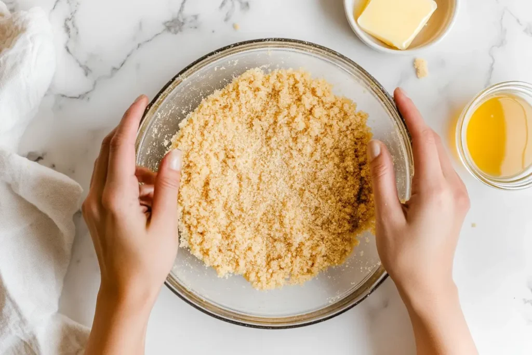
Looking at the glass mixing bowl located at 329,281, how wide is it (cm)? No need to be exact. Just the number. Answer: 25
